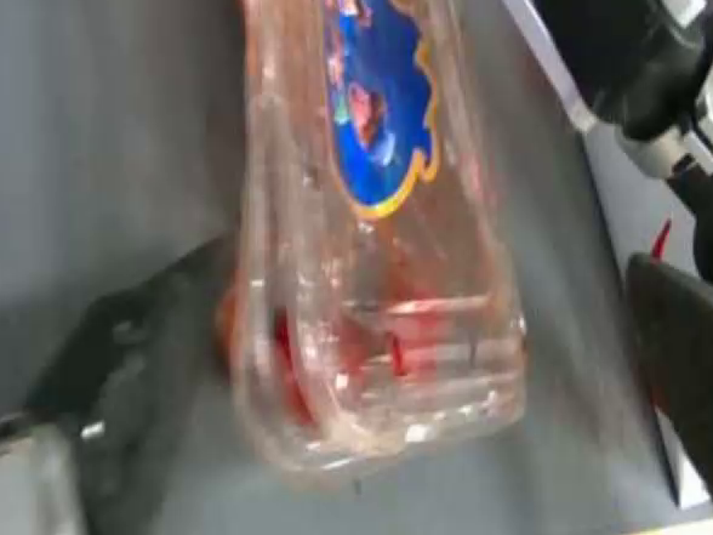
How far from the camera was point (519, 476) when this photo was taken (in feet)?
0.75

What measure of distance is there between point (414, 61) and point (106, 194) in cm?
8.0

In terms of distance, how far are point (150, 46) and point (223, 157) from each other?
0.03 meters

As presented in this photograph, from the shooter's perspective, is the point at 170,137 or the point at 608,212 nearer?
the point at 170,137

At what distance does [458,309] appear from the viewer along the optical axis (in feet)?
0.47

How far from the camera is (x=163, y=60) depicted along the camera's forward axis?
0.15 m

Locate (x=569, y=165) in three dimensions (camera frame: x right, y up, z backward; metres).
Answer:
(0.137, 0.049, -0.374)

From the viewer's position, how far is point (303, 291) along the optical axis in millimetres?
115

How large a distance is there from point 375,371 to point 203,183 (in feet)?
0.19

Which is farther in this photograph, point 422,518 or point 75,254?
point 422,518

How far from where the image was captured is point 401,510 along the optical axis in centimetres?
17.1

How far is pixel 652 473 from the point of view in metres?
0.35

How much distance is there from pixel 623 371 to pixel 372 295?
0.28 metres

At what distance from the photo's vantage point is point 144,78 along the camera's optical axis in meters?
0.14

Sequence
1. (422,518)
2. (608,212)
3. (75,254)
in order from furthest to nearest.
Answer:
(608,212) → (422,518) → (75,254)

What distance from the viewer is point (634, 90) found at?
14.6 centimetres

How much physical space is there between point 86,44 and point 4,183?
0.106 ft

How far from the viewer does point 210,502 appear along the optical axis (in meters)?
0.13

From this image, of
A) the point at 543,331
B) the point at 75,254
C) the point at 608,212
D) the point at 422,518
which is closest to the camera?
the point at 75,254

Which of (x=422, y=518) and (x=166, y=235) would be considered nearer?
(x=166, y=235)

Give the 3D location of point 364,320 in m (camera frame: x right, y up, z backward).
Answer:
(0.002, -0.008, -0.124)

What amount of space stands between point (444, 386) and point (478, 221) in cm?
3.8

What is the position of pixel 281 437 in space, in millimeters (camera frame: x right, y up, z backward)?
(-14, -25, -116)
